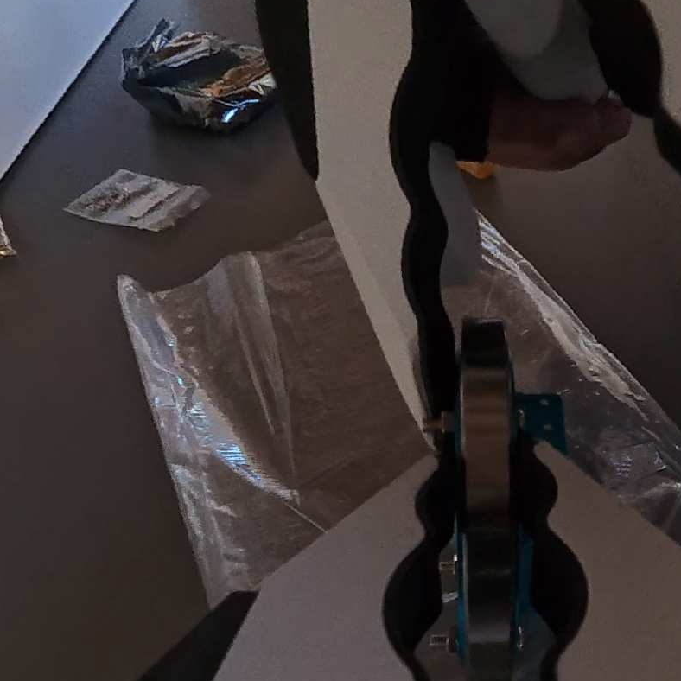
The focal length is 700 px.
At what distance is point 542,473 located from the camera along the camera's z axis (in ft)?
0.381

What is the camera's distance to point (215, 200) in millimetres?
397

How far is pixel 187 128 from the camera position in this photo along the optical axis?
0.459 m

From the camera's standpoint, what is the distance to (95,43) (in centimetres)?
55.1
